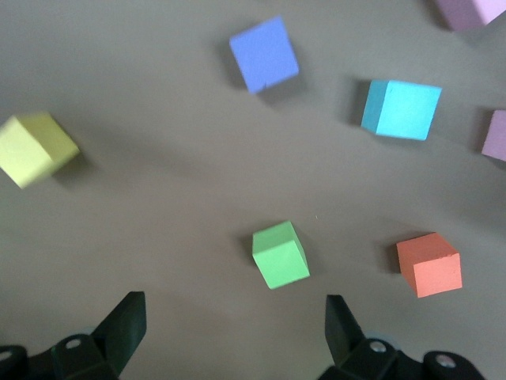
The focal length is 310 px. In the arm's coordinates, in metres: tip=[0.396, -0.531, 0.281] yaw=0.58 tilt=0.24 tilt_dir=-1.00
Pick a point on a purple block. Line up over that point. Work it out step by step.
Purple block: pixel (494, 148)
Where the gripper would land: (248, 172)
Offset right in the picture: about 0.327 m
Offset up in the picture: about 0.033 m
Picture right, in the arm's axes = (cos(yaw), sin(yaw)) = (cos(0.58), sin(0.58)) = (0.836, 0.548)
Picture up, in the arm's axes = (-sin(yaw), cos(yaw)) = (-0.548, 0.836)
Move = offset right * picture right + offset up * picture up = 0.327 * (0.836, 0.548) + 0.033 * (-0.548, 0.836) = (0.255, 0.207) m
Target = tip + move = (0.396, -0.531) + (0.255, 0.207) = (0.651, -0.324) m
Distance to move = sqrt(0.255^2 + 0.207^2) = 0.328 m
Already lined up (within 0.02 m)? 0.328 >= 0.02, so no
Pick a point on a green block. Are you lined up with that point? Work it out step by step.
Green block: pixel (278, 251)
Where the gripper would land: (248, 172)
Offset right in the picture: about 0.039 m
Offset up in the picture: about -0.091 m
Picture right, in the arm's axes = (cos(yaw), sin(yaw)) = (cos(0.58), sin(0.58)) = (0.836, 0.548)
Picture up, in the arm's axes = (-sin(yaw), cos(yaw)) = (-0.548, 0.836)
Move = offset right * picture right + offset up * picture up = 0.039 * (0.836, 0.548) + (-0.091) * (-0.548, 0.836) = (0.082, -0.055) m
Target = tip + move = (0.396, -0.531) + (0.082, -0.055) = (0.478, -0.586) m
Distance to move = sqrt(0.082^2 + (-0.055)^2) = 0.099 m
Lined up (within 0.02 m)? 0.099 >= 0.02, so no
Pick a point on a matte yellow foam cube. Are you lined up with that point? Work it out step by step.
Matte yellow foam cube: pixel (35, 146)
Where the gripper would land: (248, 172)
Offset right in the picture: about -0.252 m
Offset up in the picture: about 0.052 m
Picture right, in the arm's axes = (cos(yaw), sin(yaw)) = (cos(0.58), sin(0.58)) = (0.836, 0.548)
Picture up, in the arm's axes = (-sin(yaw), cos(yaw)) = (-0.548, 0.836)
Move = offset right * picture right + offset up * picture up = -0.252 * (0.836, 0.548) + 0.052 * (-0.548, 0.836) = (-0.239, -0.095) m
Target = tip + move = (0.396, -0.531) + (-0.239, -0.095) = (0.157, -0.626) m
Distance to move = sqrt((-0.239)^2 + (-0.095)^2) = 0.257 m
Lined up (within 0.02 m)? 0.257 >= 0.02, so no
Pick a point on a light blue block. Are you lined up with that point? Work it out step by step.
Light blue block: pixel (399, 110)
Where the gripper would land: (248, 172)
Offset right in the picture: about 0.176 m
Offset up in the picture: about 0.087 m
Picture right, in the arm's axes = (cos(yaw), sin(yaw)) = (cos(0.58), sin(0.58)) = (0.836, 0.548)
Picture up, in the arm's axes = (-sin(yaw), cos(yaw)) = (-0.548, 0.836)
Move = offset right * picture right + offset up * picture up = 0.176 * (0.836, 0.548) + 0.087 * (-0.548, 0.836) = (0.099, 0.169) m
Target = tip + move = (0.396, -0.531) + (0.099, 0.169) = (0.495, -0.362) m
Distance to move = sqrt(0.099^2 + 0.169^2) = 0.196 m
Lined up (within 0.02 m)? 0.196 >= 0.02, so no
